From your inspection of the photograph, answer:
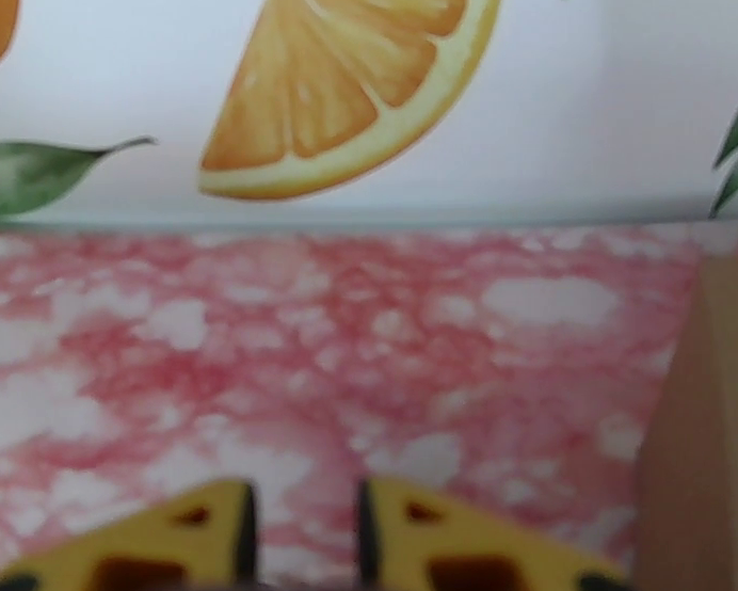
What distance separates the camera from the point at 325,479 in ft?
1.254

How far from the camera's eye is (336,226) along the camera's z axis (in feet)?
1.691

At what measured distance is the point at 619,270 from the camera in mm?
438

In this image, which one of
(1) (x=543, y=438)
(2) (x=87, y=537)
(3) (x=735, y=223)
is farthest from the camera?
(3) (x=735, y=223)

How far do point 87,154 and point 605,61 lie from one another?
0.379m

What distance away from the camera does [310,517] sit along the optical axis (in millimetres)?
368

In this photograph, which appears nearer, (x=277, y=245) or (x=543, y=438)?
(x=543, y=438)

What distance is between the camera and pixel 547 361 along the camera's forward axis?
1.334 ft

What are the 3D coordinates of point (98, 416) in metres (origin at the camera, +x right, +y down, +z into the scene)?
(-0.169, 0.082, 0.426)

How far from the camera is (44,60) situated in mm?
441

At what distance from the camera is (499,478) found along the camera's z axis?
0.367 metres

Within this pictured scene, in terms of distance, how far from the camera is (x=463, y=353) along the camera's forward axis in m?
0.421

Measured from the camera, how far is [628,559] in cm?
32.3

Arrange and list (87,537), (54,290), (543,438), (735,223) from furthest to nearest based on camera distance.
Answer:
(54,290) > (735,223) > (543,438) > (87,537)

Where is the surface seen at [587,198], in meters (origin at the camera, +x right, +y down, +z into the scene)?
(0.151, -0.062, 0.472)

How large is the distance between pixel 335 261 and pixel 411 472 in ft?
0.541

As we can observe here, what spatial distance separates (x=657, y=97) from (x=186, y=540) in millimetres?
407

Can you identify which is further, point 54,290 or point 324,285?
point 54,290

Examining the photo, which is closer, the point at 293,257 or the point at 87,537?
the point at 87,537

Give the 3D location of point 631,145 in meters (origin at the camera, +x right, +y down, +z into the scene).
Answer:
(0.173, -0.091, 0.432)

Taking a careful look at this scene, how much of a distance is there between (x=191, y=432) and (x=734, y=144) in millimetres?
390

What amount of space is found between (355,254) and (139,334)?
157 mm

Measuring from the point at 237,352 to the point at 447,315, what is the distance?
133 millimetres
